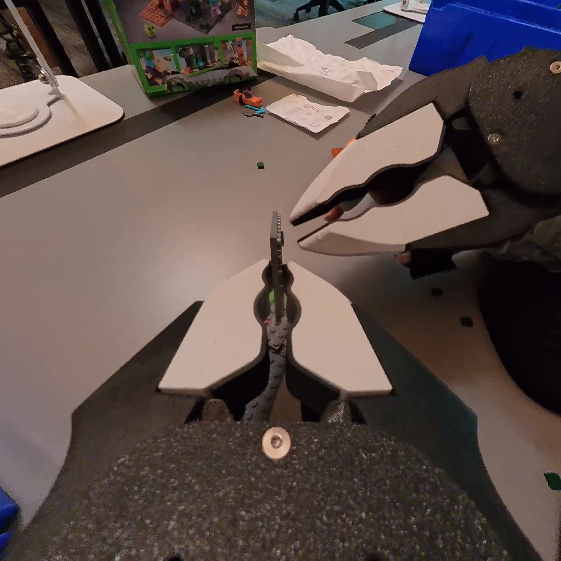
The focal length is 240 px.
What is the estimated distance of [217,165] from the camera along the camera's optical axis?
29.8 cm

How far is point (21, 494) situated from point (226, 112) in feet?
1.465

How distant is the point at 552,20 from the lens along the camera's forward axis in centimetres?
47.9

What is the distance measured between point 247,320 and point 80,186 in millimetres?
299

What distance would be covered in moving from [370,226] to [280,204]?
0.169m

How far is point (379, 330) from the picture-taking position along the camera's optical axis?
8.3 centimetres

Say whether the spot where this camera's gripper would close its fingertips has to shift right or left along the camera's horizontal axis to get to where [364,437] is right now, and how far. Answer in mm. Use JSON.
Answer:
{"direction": "right", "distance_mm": 19}

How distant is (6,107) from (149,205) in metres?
0.263

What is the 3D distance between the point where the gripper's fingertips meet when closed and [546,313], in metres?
0.243

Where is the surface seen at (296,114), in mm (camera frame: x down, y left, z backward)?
(-256, -25, -363)

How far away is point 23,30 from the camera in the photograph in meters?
0.281

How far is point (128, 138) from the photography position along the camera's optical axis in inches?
12.19

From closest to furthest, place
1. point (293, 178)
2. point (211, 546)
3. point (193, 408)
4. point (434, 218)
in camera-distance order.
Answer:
point (211, 546), point (193, 408), point (434, 218), point (293, 178)

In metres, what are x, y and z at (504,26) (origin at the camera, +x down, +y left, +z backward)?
(-0.440, -0.387, -0.407)

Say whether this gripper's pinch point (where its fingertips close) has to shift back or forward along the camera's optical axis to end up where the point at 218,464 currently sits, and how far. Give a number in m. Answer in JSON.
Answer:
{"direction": "back", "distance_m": 0.098}

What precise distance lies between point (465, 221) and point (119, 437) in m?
0.155

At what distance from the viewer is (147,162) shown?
29.0cm

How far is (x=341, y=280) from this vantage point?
0.750 ft

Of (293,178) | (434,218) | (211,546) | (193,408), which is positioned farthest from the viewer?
(293,178)

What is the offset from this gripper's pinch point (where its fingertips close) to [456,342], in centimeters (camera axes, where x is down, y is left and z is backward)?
(6.3, -15.5, -6.2)

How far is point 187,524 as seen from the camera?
0.127ft

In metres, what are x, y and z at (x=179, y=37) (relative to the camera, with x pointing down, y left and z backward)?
(-0.341, 0.142, -0.330)

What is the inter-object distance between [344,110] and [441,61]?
30.6cm

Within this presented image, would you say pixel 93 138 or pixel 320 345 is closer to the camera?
pixel 320 345

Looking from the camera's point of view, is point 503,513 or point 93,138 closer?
point 503,513

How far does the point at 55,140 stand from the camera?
0.291m

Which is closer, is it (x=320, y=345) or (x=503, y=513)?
(x=503, y=513)
